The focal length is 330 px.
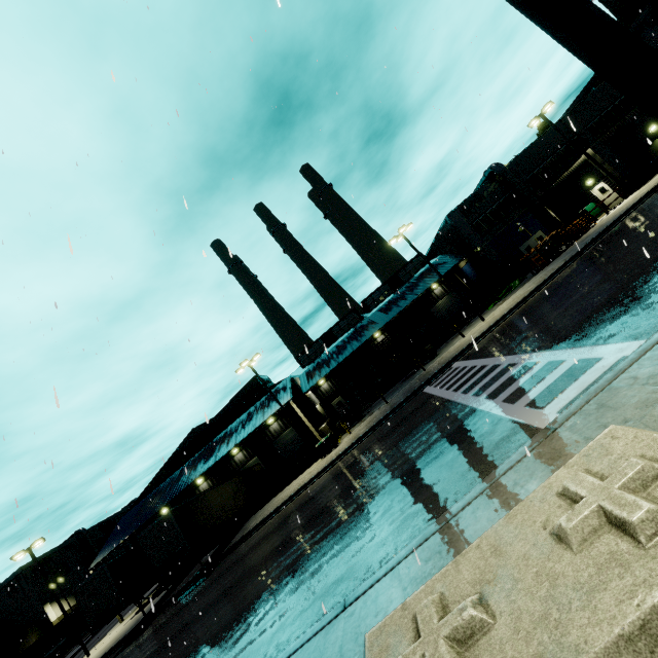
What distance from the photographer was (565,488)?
168 centimetres

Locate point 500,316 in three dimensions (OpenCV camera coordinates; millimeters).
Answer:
(11447, -859, 22000)

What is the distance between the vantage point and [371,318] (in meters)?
40.8

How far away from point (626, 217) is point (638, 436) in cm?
2699

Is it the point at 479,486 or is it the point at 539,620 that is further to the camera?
the point at 479,486

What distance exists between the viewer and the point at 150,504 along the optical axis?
1296 inches

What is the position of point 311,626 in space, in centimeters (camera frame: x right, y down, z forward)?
(-34, 559, 618)

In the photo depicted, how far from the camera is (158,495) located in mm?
33531

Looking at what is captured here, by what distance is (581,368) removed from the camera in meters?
7.86

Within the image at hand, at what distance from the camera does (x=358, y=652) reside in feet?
15.5

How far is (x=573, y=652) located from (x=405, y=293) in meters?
39.8

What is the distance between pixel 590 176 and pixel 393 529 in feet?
113

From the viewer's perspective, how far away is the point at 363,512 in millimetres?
10172

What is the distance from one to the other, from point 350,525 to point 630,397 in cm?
804

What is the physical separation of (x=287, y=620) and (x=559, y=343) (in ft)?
35.2

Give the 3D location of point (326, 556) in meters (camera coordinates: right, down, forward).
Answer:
(-0.07, 6.45, 9.32)

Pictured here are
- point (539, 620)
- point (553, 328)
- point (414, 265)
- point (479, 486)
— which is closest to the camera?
point (539, 620)

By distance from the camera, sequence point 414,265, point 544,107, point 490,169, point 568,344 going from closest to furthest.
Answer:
point 568,344 < point 544,107 < point 490,169 < point 414,265

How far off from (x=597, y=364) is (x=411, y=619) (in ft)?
26.5

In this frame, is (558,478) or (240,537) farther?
(240,537)

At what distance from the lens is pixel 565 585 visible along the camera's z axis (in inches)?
51.0

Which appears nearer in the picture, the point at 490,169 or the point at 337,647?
the point at 337,647

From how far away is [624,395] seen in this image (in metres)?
5.34
